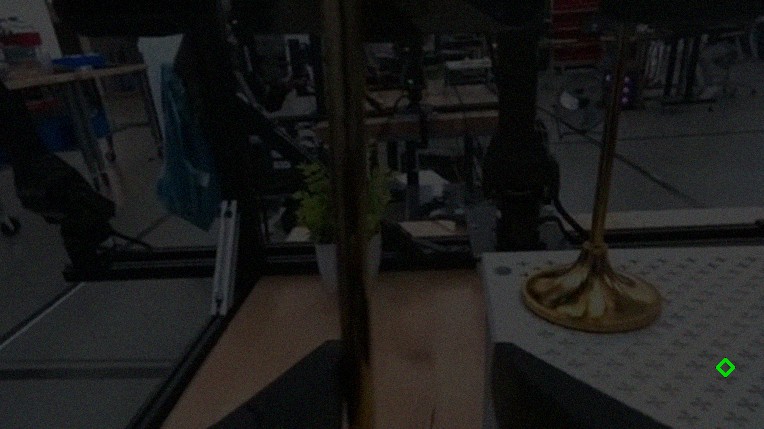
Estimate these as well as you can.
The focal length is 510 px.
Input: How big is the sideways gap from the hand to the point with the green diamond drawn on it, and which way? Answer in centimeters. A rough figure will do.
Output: right 13
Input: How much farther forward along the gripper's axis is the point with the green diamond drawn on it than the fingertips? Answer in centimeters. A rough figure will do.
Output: 8
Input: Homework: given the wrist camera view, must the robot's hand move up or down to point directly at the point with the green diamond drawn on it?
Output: down
